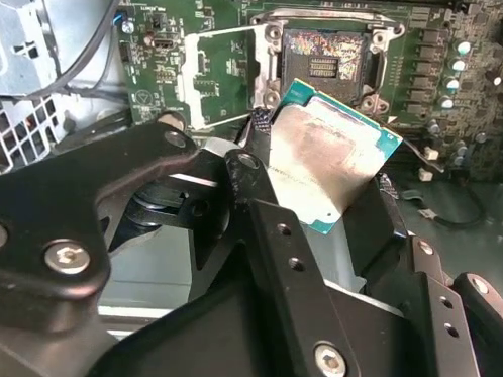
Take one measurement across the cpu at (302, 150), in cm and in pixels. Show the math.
Real span ≈ 4.0 cm
Edge pixels: (270, 132), (361, 185)
Apparent span = √((361 − 270)² + (185 − 132)²) = 105 px
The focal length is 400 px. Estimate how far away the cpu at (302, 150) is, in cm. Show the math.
Distance = focal length × real span / apparent span = 400 × 4.0 / 105 = 15.2 cm
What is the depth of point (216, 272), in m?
0.10
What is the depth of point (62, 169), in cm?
7.6
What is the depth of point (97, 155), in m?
0.08
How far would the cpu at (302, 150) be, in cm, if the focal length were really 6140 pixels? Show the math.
Distance = focal length × real span / apparent span = 6140 × 4.0 / 105 = 233.9 cm
